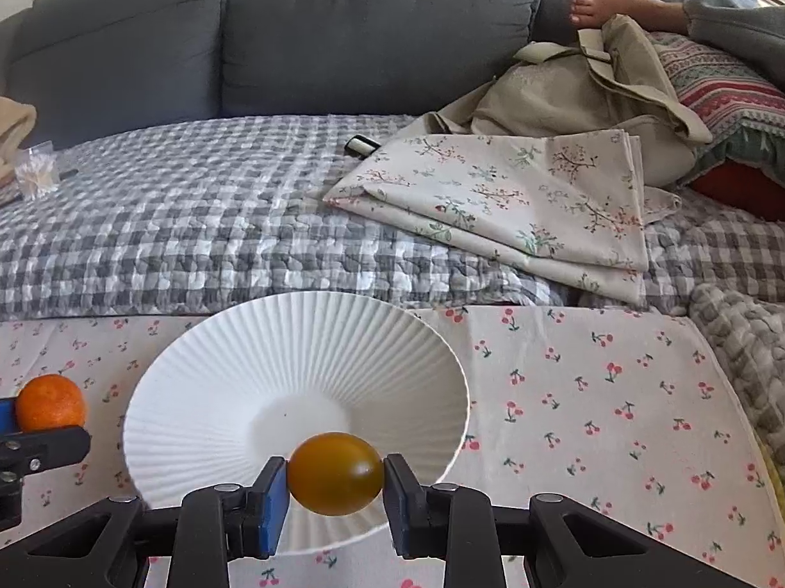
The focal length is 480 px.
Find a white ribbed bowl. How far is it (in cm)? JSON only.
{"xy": [271, 373], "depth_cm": 34.3}
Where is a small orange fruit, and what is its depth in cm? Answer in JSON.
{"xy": [50, 401], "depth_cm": 19.3}
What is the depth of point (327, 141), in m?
0.647
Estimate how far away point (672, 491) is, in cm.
23.4
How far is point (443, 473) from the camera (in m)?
0.234
